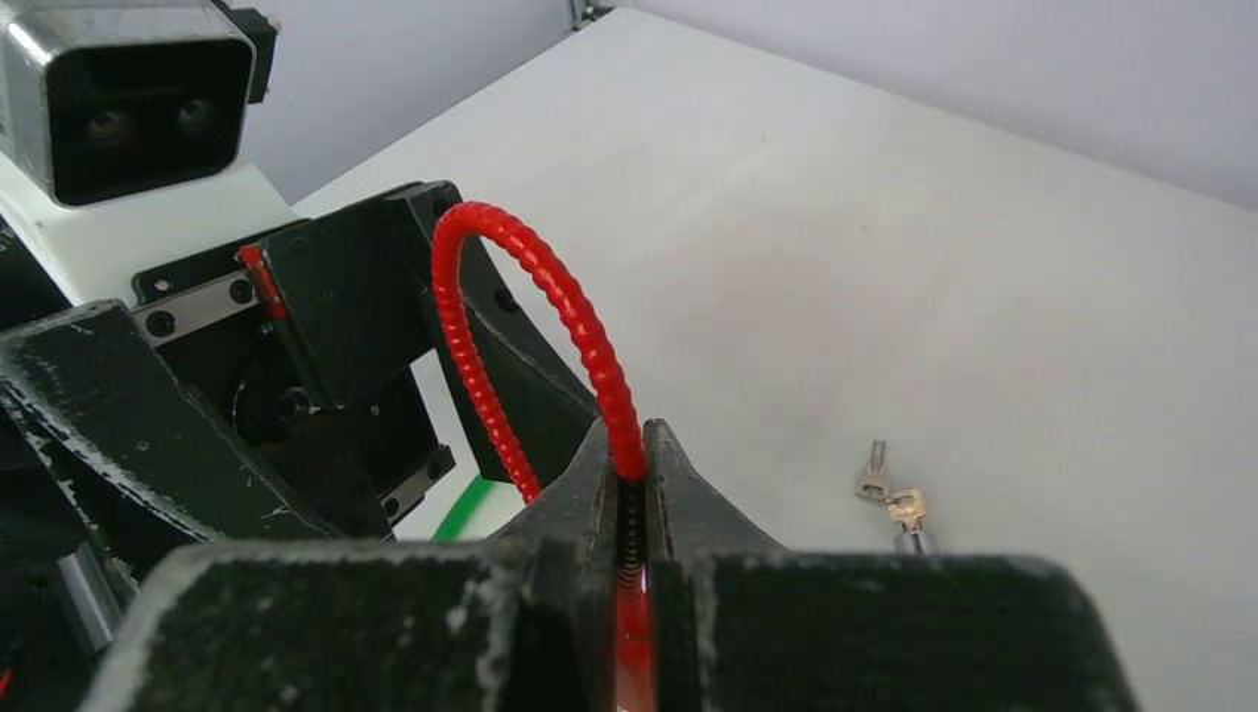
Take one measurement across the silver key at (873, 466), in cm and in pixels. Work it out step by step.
Physical size ≈ 3.2 cm
Opposite edges: (873, 447), (873, 499)
Size in pixels = 499 - 447 = 52 px
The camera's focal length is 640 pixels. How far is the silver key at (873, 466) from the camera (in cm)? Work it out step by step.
Distance = focal length × physical size / size in pixels = 640 × 3.2 / 52 = 39.4 cm
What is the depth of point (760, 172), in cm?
56.0
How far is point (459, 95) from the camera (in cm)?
78.1
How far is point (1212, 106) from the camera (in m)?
0.458
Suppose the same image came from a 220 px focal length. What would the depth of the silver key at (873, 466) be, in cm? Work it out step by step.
Distance = focal length × physical size / size in pixels = 220 × 3.2 / 52 = 13.5 cm
